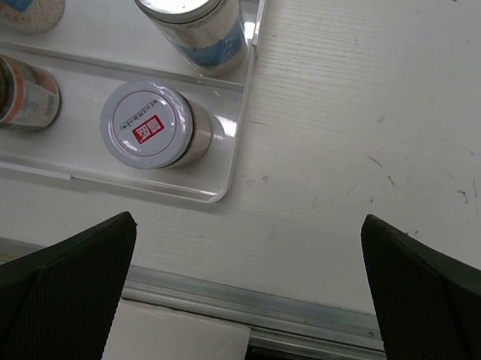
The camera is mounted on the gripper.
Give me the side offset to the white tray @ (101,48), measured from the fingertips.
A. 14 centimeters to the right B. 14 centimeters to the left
B

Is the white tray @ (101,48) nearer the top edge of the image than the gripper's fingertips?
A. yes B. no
A

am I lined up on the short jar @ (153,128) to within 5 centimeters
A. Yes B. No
B

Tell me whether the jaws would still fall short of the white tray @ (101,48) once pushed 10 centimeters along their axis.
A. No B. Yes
B

